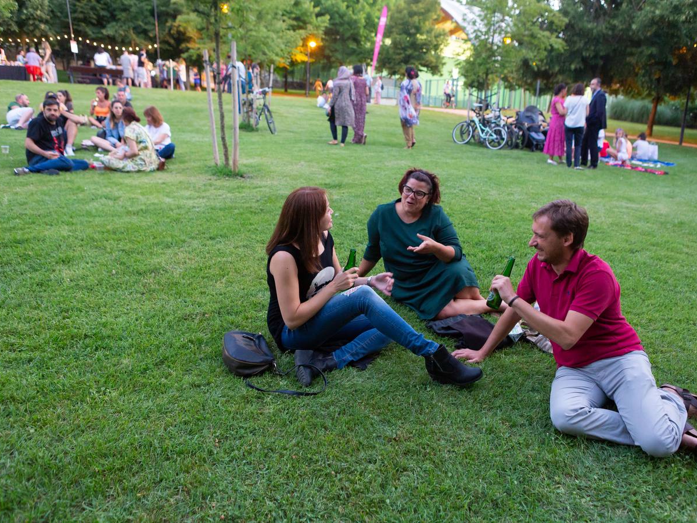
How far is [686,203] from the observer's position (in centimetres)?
881

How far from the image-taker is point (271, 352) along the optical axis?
343 centimetres

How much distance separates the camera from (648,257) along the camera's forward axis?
5.61 metres

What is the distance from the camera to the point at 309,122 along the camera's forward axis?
18054 millimetres

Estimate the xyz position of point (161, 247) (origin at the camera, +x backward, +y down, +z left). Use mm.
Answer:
(-5243, -136, 1855)

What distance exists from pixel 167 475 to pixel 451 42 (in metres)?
42.4

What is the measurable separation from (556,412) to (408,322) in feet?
5.04

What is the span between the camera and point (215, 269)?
4796 mm

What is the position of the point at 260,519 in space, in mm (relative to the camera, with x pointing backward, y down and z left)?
(-2171, 1065, 362)

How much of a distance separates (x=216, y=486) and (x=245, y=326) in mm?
1609

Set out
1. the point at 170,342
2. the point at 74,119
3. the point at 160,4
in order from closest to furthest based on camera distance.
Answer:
the point at 170,342, the point at 74,119, the point at 160,4

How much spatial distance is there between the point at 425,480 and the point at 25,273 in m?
3.78

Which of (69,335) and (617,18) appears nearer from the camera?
(69,335)

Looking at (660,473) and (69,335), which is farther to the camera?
(69,335)

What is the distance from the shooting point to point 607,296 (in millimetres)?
2613

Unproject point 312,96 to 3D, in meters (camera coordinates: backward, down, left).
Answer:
(-34.38, -10.81, 2.36)

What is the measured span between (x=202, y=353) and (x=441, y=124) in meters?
19.7

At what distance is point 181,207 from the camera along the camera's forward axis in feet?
21.9

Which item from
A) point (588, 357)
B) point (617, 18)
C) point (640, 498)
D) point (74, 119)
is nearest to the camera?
point (640, 498)

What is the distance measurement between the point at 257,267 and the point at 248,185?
3.49 m

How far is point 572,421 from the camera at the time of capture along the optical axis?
2.64 metres

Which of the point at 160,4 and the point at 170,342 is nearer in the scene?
the point at 170,342

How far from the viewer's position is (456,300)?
4.13 meters
